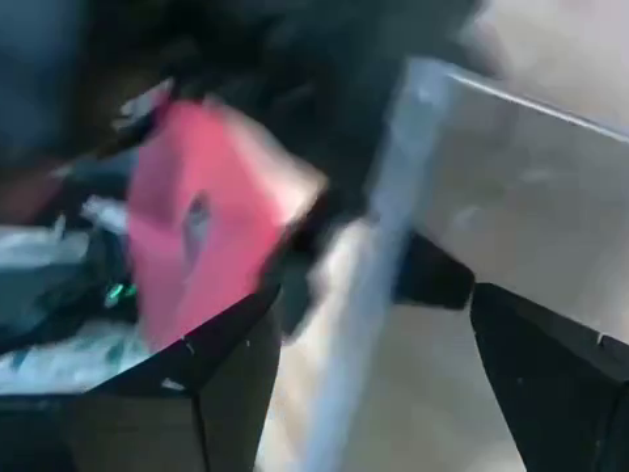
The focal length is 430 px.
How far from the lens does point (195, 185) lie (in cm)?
58.5

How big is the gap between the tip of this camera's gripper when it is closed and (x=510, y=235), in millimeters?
105

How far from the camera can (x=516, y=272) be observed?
0.624ft

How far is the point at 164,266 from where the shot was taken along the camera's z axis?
52.4 cm

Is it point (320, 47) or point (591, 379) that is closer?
point (591, 379)

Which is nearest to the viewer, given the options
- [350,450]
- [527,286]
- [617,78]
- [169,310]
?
[617,78]

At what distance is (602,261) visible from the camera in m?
0.164

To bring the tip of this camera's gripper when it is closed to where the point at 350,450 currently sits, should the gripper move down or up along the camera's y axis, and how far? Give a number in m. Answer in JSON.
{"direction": "down", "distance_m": 0.127}

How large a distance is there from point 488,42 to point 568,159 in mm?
84

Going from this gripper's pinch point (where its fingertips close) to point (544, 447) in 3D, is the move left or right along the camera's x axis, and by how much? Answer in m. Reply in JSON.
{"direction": "right", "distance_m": 0.023}

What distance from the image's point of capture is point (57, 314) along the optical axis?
2.350ft

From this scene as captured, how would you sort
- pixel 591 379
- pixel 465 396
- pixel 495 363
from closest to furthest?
1. pixel 591 379
2. pixel 495 363
3. pixel 465 396

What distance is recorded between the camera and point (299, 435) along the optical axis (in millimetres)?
339

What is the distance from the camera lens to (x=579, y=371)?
0.063 m

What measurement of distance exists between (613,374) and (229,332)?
6.2 centimetres

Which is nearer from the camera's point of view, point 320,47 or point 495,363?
point 495,363

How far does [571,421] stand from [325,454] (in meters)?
0.279

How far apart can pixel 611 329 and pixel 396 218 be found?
9.7cm

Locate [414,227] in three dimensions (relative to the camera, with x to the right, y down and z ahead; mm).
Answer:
(39, -3, 162)

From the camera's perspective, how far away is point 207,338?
76 mm

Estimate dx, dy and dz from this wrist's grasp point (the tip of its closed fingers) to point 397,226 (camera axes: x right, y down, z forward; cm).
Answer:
(1.3, -2.2, 5.3)

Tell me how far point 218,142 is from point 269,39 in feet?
1.239

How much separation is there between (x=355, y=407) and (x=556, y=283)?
0.533ft

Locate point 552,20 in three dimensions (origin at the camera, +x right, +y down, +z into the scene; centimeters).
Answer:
(10.9, -9.9, 18.5)

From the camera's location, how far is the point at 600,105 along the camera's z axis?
16.6cm

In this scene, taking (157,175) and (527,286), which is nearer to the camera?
(527,286)

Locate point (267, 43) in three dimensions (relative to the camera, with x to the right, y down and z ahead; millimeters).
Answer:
(-14, -59, 132)
